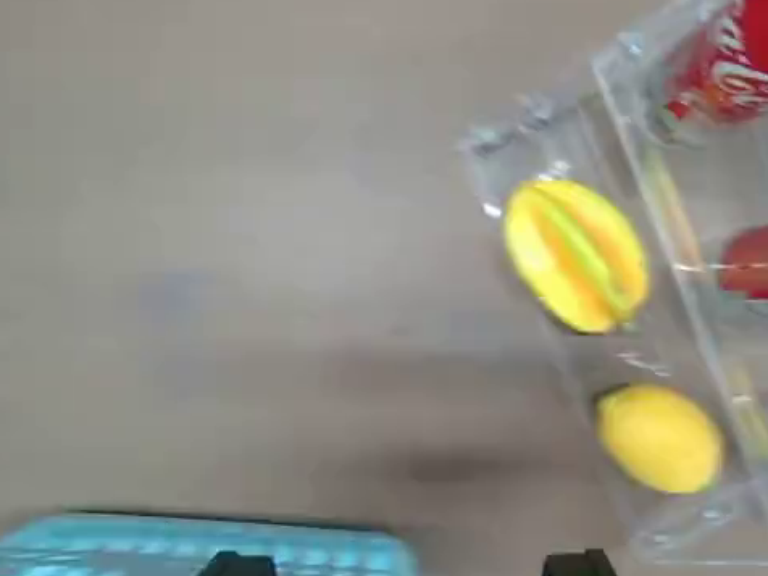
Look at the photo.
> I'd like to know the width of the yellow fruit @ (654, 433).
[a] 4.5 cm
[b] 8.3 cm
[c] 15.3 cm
[b] 8.3 cm
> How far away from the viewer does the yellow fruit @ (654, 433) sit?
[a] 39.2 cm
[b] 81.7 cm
[a] 39.2 cm
